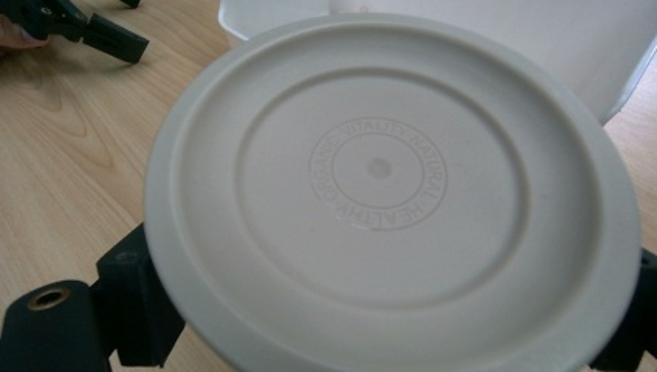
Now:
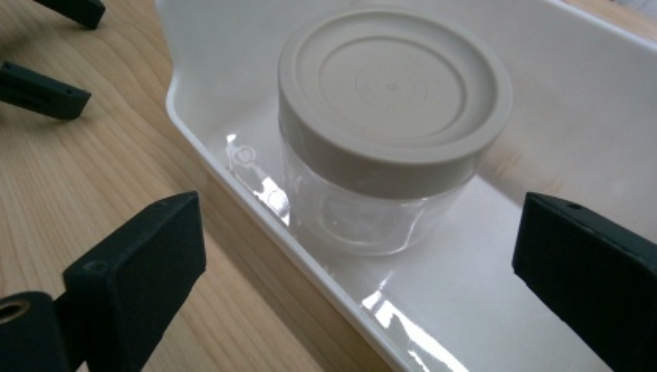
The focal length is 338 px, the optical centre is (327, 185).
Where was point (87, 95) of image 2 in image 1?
[146, 41]
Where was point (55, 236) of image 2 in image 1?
[139, 130]
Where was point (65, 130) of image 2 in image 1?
[132, 71]
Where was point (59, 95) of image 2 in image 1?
[130, 38]
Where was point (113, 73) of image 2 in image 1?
[159, 33]
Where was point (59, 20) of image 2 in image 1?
[108, 4]
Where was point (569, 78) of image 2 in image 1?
out of view
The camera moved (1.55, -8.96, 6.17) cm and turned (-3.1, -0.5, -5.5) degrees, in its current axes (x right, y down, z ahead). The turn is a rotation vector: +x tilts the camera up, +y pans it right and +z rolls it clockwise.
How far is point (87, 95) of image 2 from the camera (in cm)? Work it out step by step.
Same point in image 1: (146, 41)
Lens distortion: small
Without the rotation = (146, 41) rotated by (3.1, 0.5, 5.5) degrees = (161, 2)
Shift in y = 2 - 95 = -93 px
Pixels from centre = 2 - 185 = -183 px
Depth = (focal length * move down - pixels from centre * move ahead) / shift = (338 * (-8.96) - (-183) * 6.17) / (-93) = (-3028.48 - (-1129.11)) / (-93) = -1899.37 / (-93) = 20.4 cm
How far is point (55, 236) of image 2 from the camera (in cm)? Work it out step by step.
Same point in image 1: (139, 130)
Lens distortion: small
Without the rotation = (139, 130) rotated by (3.1, 0.5, 5.5) degrees = (148, 94)
Shift in y = 94 - 236 = -142 px
Pixels from centre = 94 - 185 = -91 px
Depth = (focal length * move down - pixels from centre * move ahead) / shift = (338 * (-8.96) - (-91) * 6.17) / (-142) = (-3028.48 - (-561.47)) / (-142) = -2467.01 / (-142) = 17.4 cm
